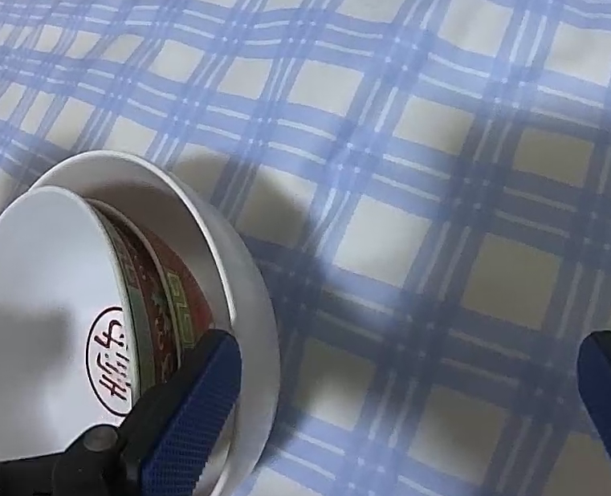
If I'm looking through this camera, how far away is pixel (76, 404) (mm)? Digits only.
181

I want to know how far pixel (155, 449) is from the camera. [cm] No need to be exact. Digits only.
8

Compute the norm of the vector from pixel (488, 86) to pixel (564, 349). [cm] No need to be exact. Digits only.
11

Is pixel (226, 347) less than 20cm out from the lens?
Yes.

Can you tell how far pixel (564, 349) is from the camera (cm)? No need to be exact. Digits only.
14

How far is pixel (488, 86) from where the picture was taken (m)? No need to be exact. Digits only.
0.18

